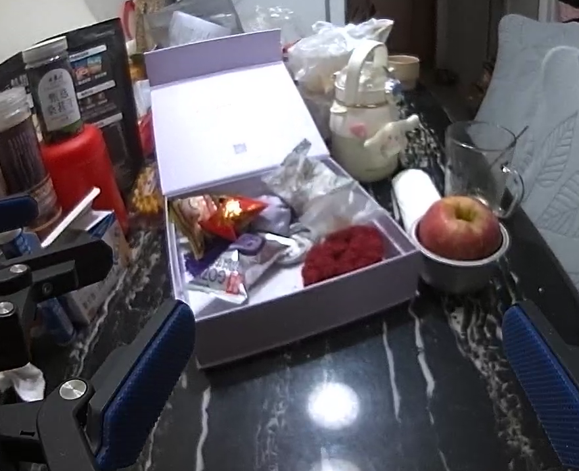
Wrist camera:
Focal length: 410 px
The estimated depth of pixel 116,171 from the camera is 0.56 m.
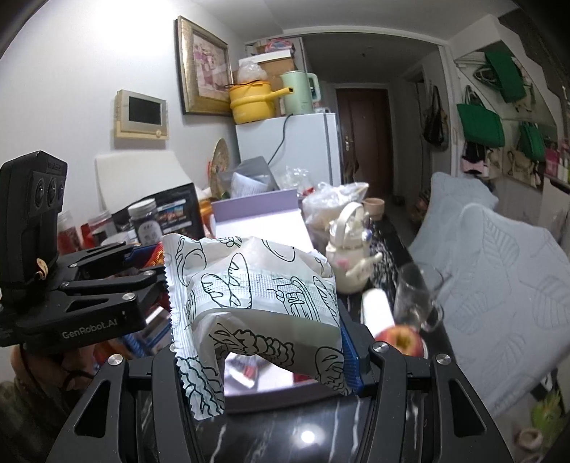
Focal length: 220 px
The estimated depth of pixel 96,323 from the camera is 0.07 m.
